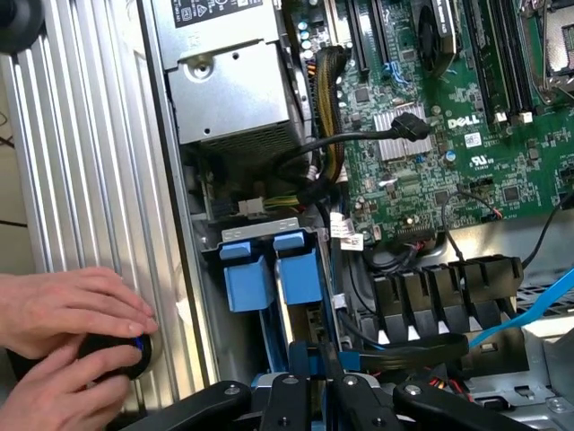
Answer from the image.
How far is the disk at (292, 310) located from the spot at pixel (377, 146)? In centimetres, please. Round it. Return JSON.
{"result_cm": 19}

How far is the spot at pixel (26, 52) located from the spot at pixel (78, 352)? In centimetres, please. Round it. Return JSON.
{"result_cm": 34}

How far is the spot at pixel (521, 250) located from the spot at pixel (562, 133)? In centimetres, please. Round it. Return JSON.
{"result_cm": 11}

